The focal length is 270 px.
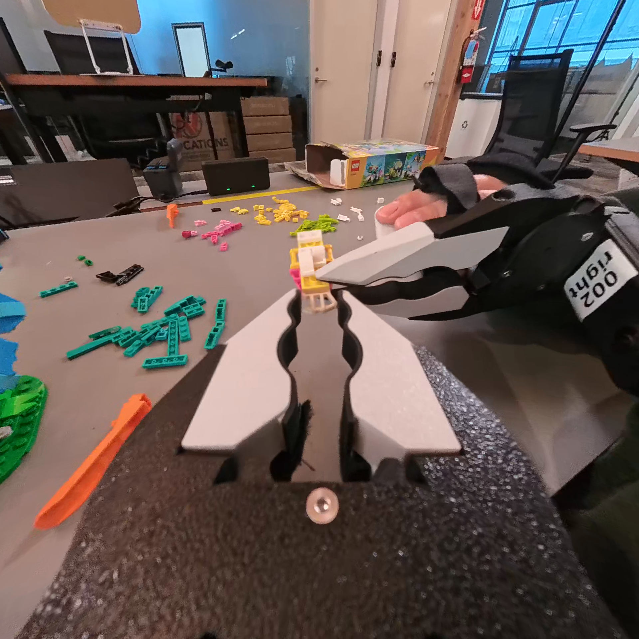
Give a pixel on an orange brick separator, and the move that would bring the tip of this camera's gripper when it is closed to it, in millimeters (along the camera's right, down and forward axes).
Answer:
[93,460], offset (-122, 91, -7)

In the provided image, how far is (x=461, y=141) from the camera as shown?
12.810ft

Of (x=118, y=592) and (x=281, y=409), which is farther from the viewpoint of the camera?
(x=281, y=409)

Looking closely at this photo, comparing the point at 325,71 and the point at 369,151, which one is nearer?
the point at 369,151

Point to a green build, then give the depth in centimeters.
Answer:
[20, 422], 17.3 centimeters

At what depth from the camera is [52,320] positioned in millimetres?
254

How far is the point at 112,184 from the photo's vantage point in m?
0.51

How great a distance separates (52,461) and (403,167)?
724 mm

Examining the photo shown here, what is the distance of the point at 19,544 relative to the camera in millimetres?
130

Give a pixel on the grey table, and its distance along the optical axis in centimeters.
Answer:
(242, 276), 31.5 centimeters

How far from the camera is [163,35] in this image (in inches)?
104.79

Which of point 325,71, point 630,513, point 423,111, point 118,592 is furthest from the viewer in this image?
point 423,111

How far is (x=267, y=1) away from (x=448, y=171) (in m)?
4.29

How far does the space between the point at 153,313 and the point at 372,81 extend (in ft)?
15.92

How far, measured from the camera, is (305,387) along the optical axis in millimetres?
200

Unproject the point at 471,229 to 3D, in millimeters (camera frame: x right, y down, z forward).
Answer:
(76, -45, 134)

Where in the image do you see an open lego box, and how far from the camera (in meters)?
(373, 166), 0.577 meters

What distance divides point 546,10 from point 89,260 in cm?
676.4

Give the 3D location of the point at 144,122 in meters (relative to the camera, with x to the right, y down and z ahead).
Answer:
(-1.257, -1.415, 1.930)

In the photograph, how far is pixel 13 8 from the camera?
218.4 cm

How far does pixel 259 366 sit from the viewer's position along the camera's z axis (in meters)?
0.09
